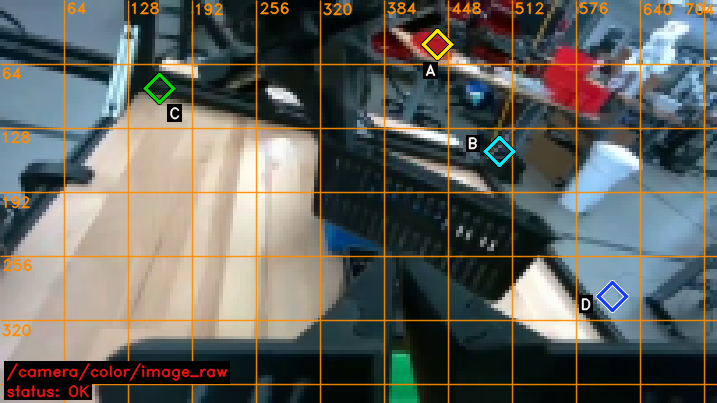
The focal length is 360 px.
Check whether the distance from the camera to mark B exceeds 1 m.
Yes.

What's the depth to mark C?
About 0.63 m.

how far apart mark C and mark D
About 2.44 m.

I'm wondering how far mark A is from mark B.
About 1.04 m.

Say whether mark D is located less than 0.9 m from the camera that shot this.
No.

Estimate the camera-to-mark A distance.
About 2.37 m.

